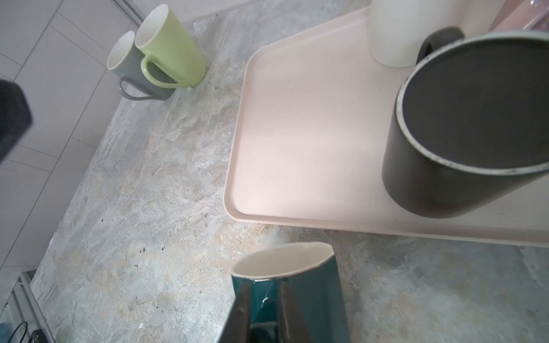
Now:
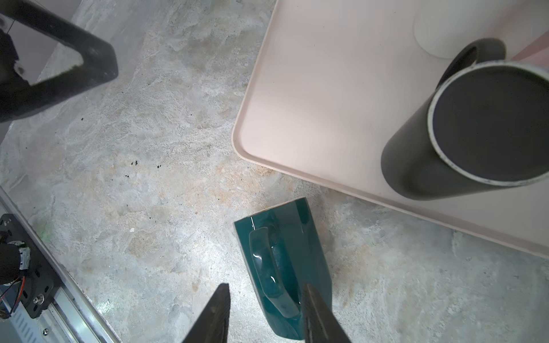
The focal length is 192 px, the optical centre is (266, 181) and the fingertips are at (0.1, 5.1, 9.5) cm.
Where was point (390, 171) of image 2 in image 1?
[397, 191]
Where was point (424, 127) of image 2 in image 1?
[399, 132]
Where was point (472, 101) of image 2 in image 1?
[443, 90]
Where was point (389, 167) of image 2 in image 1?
[394, 186]
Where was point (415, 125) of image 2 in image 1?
[392, 134]
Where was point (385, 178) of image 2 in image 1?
[395, 201]
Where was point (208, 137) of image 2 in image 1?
[204, 206]
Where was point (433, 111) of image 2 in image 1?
[402, 114]
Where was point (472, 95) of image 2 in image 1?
[440, 84]
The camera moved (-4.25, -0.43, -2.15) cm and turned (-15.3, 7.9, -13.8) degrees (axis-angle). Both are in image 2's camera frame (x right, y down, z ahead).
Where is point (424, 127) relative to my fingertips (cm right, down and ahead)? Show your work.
Same point in image 1: (399, 132)
Lens distortion: small
Without the rotation = (399, 132) rotated by (15.3, -7.9, 13.8) degrees = (386, 111)
Disparity in x = 386 - 424 = -38 px
Pixels from centre = 386 - 266 = 120 px
Depth = (focal length × move right - pixels from centre × move ahead) / disparity = (192 × (-4.25) - 120 × (-2.15)) / (-38) = (-816 - (-258)) / (-38) = -558 / (-38) = 14.7 cm
Right of the camera ≈ 12.2 cm
Down from the camera ≈ -3.9 cm
From the fingertips = (right, down, depth) - fingertips = (12.2, -3.9, 14.7) - (0.1, 5.1, 9.5) = (12.1, -9.0, 5.2) cm
Would closing now pinch that exact spot? no
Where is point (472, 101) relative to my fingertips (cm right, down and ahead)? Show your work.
Same point in image 1: (443, 90)
Lens distortion: small
Without the rotation = (443, 90) rotated by (15.3, -7.9, 13.8) degrees = (441, 80)
Disparity in x = 441 - 472 = -31 px
Pixels from centre = 441 - 266 = 175 px
Depth = (focal length × move right - pixels from centre × move ahead) / disparity = (192 × (-4.25) - 175 × (-2.15)) / (-31) = (-816 - (-376.25)) / (-31) = -439.75 / (-31) = 14.2 cm
Right of the camera ≈ 15.3 cm
Down from the camera ≈ -5.6 cm
From the fingertips = (right, down, depth) - fingertips = (15.3, -5.6, 14.2) - (0.1, 5.1, 9.5) = (15.2, -10.7, 4.7) cm
Would closing now pinch that exact spot? no
